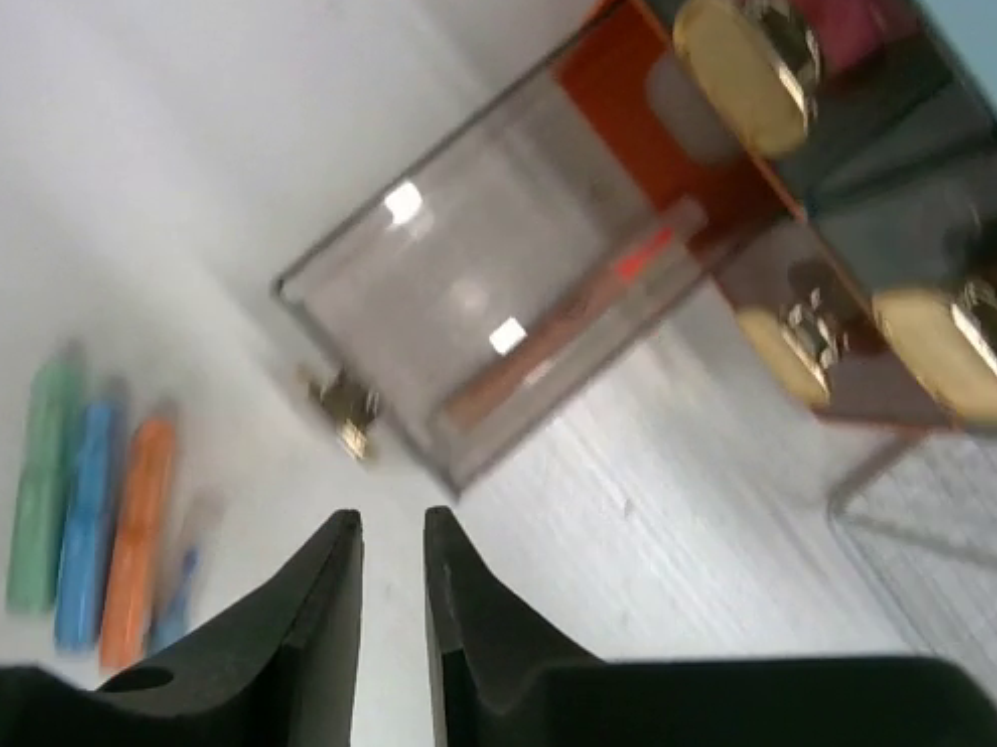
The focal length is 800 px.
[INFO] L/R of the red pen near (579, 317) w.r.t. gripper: Right.
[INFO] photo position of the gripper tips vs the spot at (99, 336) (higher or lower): Lower.
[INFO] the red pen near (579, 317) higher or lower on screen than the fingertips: Higher.
